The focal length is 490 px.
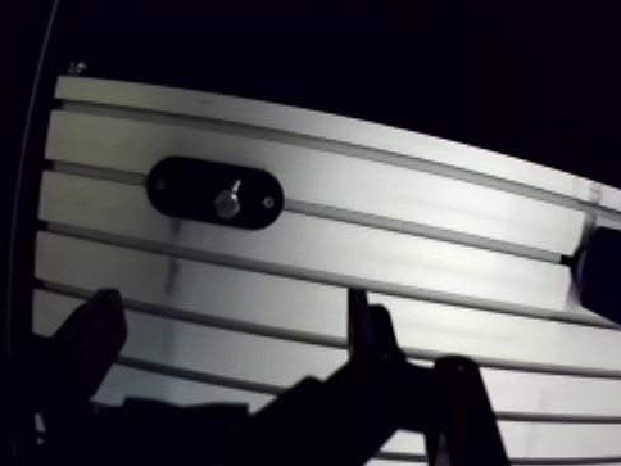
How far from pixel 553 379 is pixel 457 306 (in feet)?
0.420

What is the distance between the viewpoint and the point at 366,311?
0.488 ft

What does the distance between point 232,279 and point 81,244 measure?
129 mm

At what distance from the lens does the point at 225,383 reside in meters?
0.390

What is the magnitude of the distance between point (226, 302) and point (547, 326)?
0.276m

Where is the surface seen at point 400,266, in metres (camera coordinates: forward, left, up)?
(0.380, -0.071, -0.026)

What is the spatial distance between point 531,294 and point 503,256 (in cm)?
4.5

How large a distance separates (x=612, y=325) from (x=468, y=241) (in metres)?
0.179

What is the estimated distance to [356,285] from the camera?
38.6cm

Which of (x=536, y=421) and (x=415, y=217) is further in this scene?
(x=536, y=421)

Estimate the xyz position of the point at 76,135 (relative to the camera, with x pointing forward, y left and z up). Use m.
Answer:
(0.357, 0.188, 0.079)

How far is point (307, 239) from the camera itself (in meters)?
0.375

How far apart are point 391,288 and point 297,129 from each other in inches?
5.75

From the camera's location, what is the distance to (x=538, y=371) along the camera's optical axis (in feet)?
1.322

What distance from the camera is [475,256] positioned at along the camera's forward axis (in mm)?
382

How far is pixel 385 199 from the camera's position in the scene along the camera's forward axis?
37.4 centimetres

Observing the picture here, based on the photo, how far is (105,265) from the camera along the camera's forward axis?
37.0cm

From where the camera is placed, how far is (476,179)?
1.250 ft

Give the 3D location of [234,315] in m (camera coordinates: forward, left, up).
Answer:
(0.378, 0.060, -0.064)

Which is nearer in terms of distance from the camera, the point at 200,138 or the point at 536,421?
the point at 200,138
